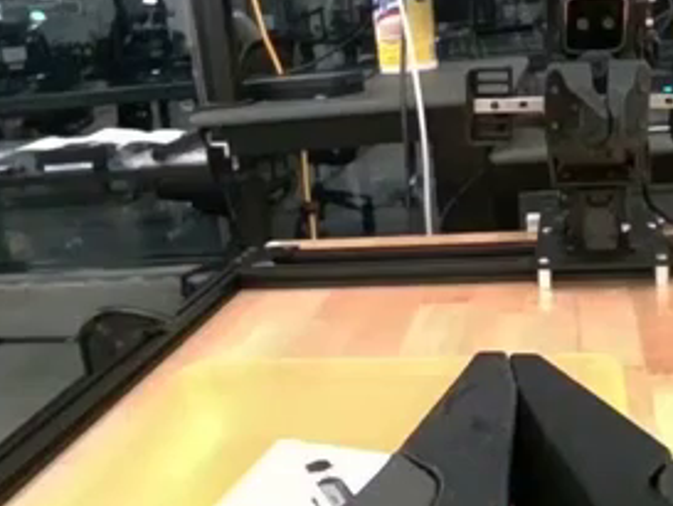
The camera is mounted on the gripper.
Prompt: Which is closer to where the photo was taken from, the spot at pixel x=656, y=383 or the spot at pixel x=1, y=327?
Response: spot at pixel x=656, y=383

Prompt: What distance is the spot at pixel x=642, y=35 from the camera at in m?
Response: 0.55

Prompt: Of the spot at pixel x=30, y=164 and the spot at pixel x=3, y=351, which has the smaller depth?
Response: spot at pixel x=30, y=164

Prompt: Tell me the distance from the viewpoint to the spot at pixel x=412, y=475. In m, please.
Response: 0.07

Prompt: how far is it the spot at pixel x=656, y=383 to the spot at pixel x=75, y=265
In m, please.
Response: 3.75

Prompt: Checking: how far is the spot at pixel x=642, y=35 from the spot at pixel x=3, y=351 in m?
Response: 3.11

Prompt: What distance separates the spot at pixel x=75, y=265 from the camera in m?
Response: 3.98

